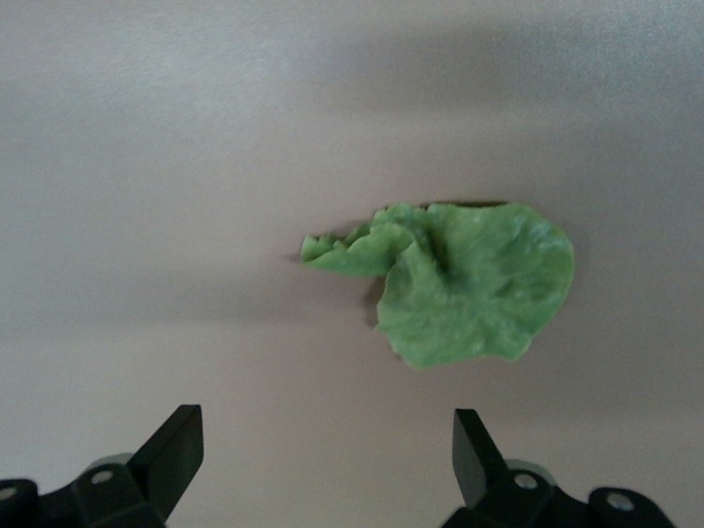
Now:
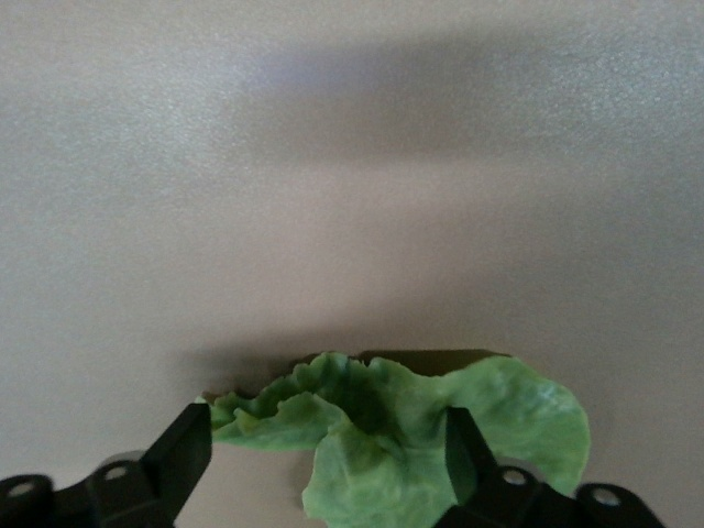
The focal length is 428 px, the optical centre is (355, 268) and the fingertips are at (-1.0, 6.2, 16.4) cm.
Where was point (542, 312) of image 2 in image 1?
[546, 175]
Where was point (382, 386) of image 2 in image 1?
[436, 223]
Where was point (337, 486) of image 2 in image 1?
[403, 292]
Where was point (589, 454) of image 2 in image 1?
[573, 277]
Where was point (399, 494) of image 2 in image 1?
[445, 299]
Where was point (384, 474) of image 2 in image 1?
[436, 283]
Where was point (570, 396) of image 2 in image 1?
[562, 234]
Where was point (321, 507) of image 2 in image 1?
[390, 313]
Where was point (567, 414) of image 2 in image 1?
[559, 247]
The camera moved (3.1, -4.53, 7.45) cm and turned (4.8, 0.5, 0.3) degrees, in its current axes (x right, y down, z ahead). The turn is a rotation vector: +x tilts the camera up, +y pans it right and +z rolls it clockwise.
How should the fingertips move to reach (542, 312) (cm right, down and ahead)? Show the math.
Same point in image 1: (546, 175)
Lens distortion: small
Without the rotation = (546, 175) rotated by (-4.8, -0.5, -0.3) degrees = (538, 211)
Shift in y = 211 - 312 = -101 px
Pixels from centre = 211 - 268 = -57 px
Depth = (focal length · move down - pixels from centre · move ahead) / shift = (428 · (-4.53) - (-57) · 7.45) / (-101) = (-1938.84 - (-424.65)) / (-101) = -1514.19 / (-101) = 15.0 cm
Right of the camera = (x - centre x) · depth / focal length = (542 - 355) · 15.0 / 428 = 6.6 cm
Down from the camera = (y - centre y) · depth / focal length = (312 - 268) · 15.0 / 428 = 1.5 cm
From the fingertips = (right, down, depth) - fingertips = (6.6, 1.5, 15.0) - (-1.0, 6.2, 16.4) = (7.6, -4.7, -1.4) cm
Between the fingers? no
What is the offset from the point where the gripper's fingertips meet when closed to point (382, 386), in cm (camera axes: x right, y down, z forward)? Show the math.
Same point in image 1: (436, 223)
Lens distortion: small
Without the rotation = (436, 223) rotated by (-4.8, -0.5, -0.3) degrees = (432, 259)
Shift in y = 259 - 386 = -127 px
Pixels from centre = 259 - 268 = -9 px
Depth = (focal length · move down - pixels from centre · move ahead) / shift = (428 · (-4.53) - (-9) · 7.45) / (-127) = (-1938.84 - (-67.05)) / (-127) = -1871.79 / (-127) = 14.7 cm
Right of the camera = (x - centre x) · depth / focal length = (382 - 355) · 14.7 / 428 = 0.9 cm
Down from the camera = (y - centre y) · depth / focal length = (386 - 268) · 14.7 / 428 = 4.1 cm
From the fingertips = (right, down, depth) - fingertips = (0.9, 4.1, 14.7) - (-1.0, 6.2, 16.4) = (1.9, -2.1, -1.7) cm
Between the fingers? no
